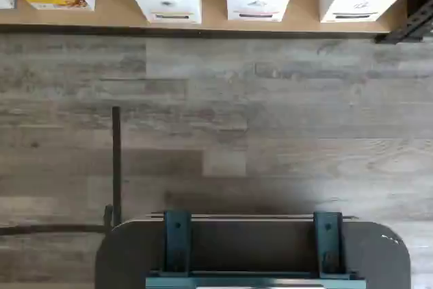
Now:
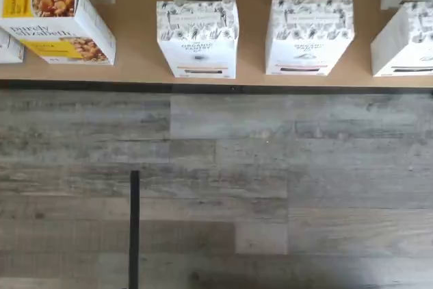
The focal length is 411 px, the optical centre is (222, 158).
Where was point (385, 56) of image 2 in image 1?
[326, 3]
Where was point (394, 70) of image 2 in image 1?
[335, 16]
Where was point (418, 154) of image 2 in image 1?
[359, 92]
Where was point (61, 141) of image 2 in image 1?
[50, 80]
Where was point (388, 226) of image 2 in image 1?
[331, 152]
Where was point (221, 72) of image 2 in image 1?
[188, 17]
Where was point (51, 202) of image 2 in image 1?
[44, 133]
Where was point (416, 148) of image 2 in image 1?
[358, 87]
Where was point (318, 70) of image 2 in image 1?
[271, 16]
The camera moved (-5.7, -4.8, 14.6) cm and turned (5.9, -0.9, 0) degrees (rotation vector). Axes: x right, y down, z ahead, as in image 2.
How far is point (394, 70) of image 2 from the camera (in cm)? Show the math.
In image 1: (335, 16)
Lens distortion: small
With the camera's turn undone = (335, 16) rotated by (-5.9, 0.9, 0) degrees = (339, 61)
Disparity in x = 339 - 394 = -55 px
Pixels from centre = 339 - 222 = 117 px
Depth = (focal length × move right - pixels from centre × move ahead) / disparity = (411 × (-5.7) - 117 × 14.6) / (-55) = (-2342.7 - 1708.2) / (-55) = -4050.9 / (-55) = 73.7 cm
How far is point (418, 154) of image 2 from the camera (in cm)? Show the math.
In image 1: (359, 92)
Lens distortion: small
With the camera's turn undone = (359, 92) rotated by (-5.9, 0.9, 0) degrees = (365, 135)
Disparity in x = 365 - 418 = -53 px
Pixels from centre = 365 - 222 = 143 px
Depth = (focal length × move right - pixels from centre × move ahead) / disparity = (411 × (-5.7) - 143 × 14.6) / (-53) = (-2342.7 - 2087.8) / (-53) = -4430.5 / (-53) = 83.6 cm
